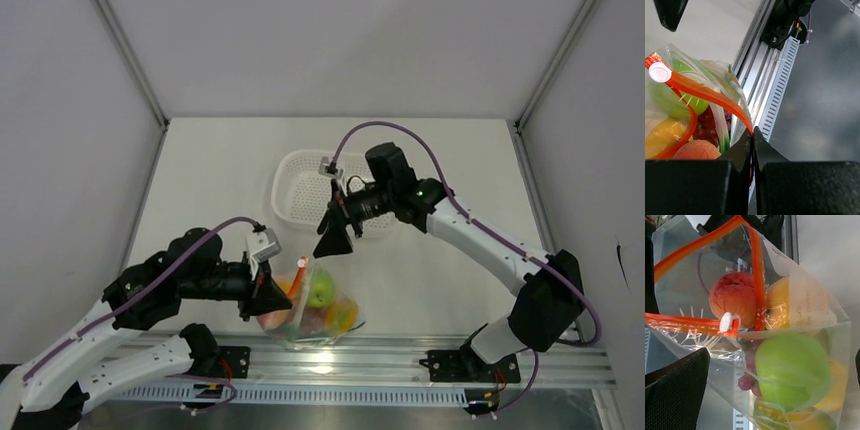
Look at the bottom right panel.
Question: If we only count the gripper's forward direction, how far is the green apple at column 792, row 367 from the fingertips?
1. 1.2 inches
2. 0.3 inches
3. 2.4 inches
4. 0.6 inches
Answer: 1

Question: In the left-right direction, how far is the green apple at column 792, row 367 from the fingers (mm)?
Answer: Right 10 millimetres

